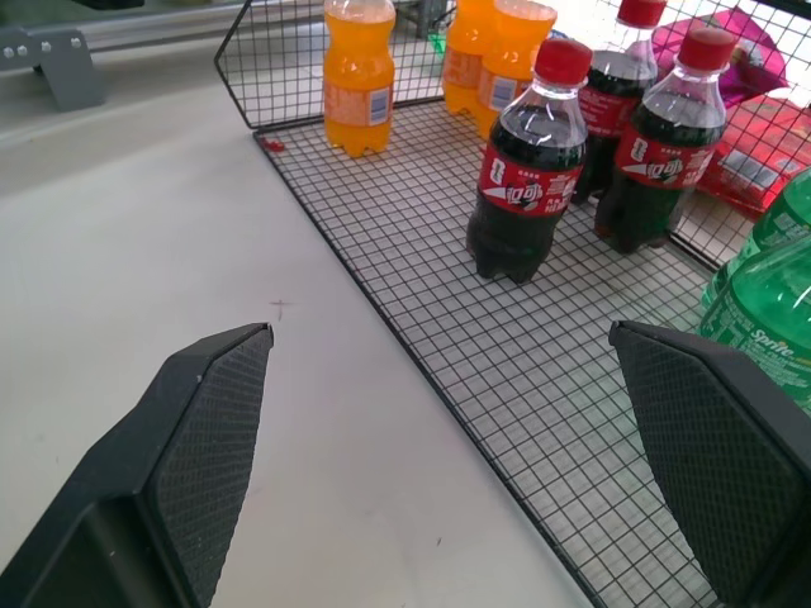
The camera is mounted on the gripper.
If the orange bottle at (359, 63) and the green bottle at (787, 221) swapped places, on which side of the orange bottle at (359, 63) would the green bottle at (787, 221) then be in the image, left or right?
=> left
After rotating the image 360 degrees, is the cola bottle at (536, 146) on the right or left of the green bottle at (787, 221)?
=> left
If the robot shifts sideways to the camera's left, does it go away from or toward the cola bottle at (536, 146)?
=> away from
